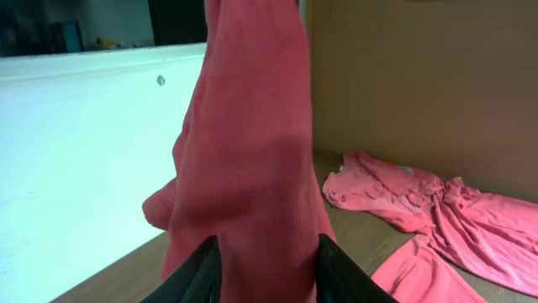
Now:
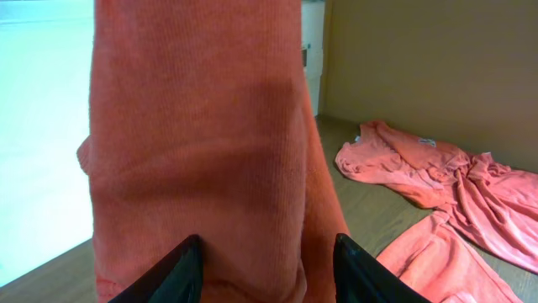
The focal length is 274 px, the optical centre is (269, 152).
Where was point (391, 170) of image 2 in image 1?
[374, 197]
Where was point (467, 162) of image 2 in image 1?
[442, 186]
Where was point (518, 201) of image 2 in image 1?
[488, 221]
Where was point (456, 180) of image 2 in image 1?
[433, 204]
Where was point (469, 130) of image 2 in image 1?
[441, 158]
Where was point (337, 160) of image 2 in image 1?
[324, 190]
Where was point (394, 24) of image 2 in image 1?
[368, 65]
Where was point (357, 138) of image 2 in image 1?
[341, 168]
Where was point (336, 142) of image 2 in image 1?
[322, 172]
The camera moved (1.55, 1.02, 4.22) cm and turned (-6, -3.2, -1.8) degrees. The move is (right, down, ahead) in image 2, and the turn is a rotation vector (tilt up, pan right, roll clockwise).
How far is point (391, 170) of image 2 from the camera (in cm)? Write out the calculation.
Same point in image 1: (374, 197)
Lens distortion: small
Corrected for the turn = (374, 197) rotated by (6, 3.2, 1.8) degrees = (389, 172)
Disparity in x = 389 - 391 = -2 px, too small to triangulate
Depth by eye ≈ 67.2 cm
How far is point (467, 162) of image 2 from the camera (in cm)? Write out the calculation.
Same point in image 1: (442, 186)
Lens distortion: small
Corrected for the turn = (442, 186) rotated by (6, 3.2, 1.8) degrees = (462, 164)
Disparity in x = 462 - 467 = -5 px, too small to triangulate
Depth by eye ≈ 66.5 cm
